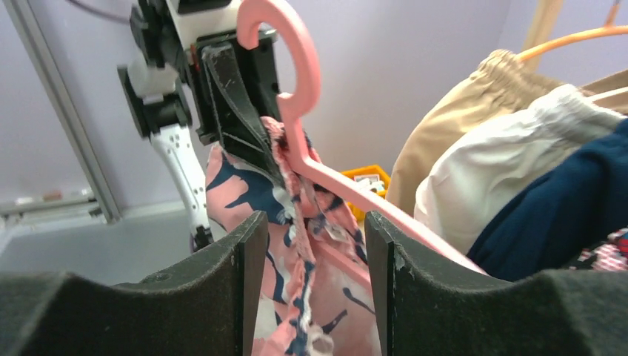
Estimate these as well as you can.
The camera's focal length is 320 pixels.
If one sentence says the fabric at pixel (566, 211) is not left of centre and another says the fabric at pixel (566, 211) is not right of centre, which sentence is wrong, the second or the first?
the second
Is the beige garment at pixel (500, 89) closer to the right or left edge of the photo?
right
